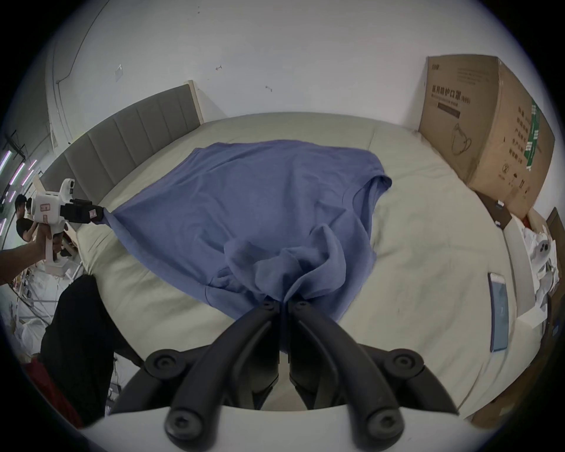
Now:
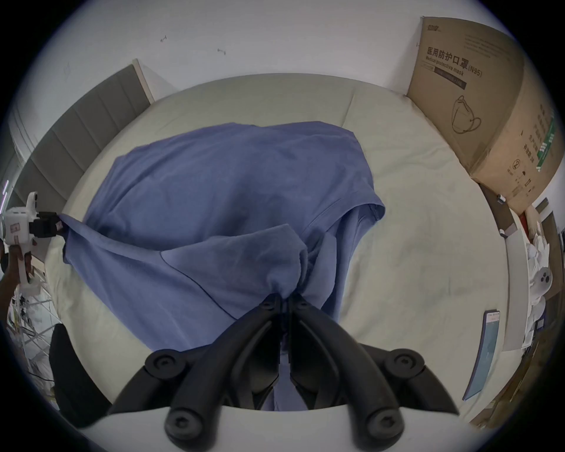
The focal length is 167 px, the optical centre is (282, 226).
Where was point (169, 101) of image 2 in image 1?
[241, 133]
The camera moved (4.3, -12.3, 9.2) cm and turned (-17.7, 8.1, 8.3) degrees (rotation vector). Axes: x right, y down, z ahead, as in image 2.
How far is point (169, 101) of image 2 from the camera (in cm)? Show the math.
Match in image 1: (241, 133)
Lens distortion: too large to triangulate
Depth: about 35.3 cm
